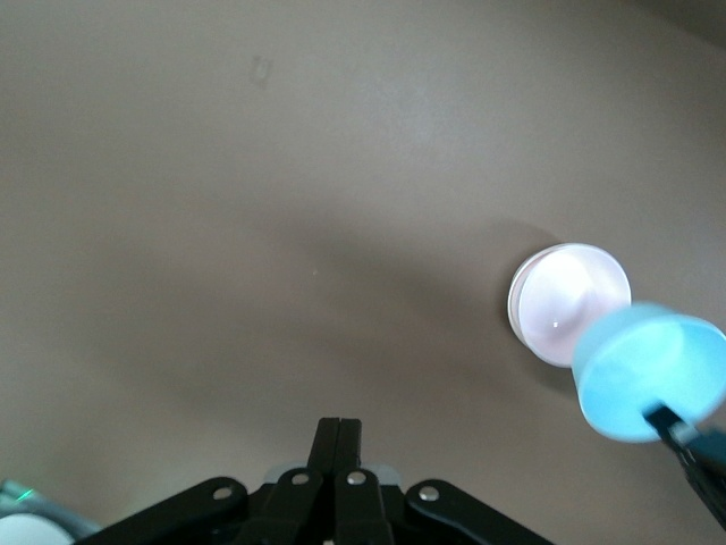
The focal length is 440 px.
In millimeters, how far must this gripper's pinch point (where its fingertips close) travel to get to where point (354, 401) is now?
397

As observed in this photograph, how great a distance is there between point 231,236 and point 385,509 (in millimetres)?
444

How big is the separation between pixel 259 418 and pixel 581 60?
54.7 cm

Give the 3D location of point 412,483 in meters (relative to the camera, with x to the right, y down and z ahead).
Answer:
(0.060, 0.269, 0.572)

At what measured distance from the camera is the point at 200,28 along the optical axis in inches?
17.74

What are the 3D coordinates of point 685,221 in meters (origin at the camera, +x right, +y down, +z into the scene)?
(0.334, -0.058, 0.456)

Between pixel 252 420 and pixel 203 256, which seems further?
pixel 252 420

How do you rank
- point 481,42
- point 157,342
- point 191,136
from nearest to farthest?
point 481,42 < point 191,136 < point 157,342

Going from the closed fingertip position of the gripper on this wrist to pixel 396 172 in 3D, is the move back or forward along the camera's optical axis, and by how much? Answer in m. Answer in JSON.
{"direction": "forward", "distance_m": 0.307}

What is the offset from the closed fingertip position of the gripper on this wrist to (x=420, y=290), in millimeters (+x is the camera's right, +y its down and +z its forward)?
(72, -48, 340)

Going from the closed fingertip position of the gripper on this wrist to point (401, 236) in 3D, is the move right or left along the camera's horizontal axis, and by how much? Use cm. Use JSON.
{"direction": "right", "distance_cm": 4.9}

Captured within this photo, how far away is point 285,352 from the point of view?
54.1 centimetres

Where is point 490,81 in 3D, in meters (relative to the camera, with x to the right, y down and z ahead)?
(0.125, -0.197, 0.439)

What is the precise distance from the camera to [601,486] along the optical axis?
0.552 m

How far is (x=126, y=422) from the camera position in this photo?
0.593 metres

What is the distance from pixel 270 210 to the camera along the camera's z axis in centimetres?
49.6

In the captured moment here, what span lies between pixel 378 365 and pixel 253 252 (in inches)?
7.87

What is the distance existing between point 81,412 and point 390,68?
59.4 cm

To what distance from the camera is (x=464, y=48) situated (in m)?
0.434

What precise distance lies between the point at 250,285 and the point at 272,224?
8.0 centimetres

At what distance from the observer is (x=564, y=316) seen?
486 mm

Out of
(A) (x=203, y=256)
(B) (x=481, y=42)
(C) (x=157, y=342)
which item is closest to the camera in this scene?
(B) (x=481, y=42)

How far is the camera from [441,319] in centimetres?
51.1

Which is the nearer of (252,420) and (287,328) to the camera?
(287,328)

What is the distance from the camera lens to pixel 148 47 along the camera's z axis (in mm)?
460

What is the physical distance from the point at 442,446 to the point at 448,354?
0.128m

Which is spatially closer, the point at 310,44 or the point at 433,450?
the point at 310,44
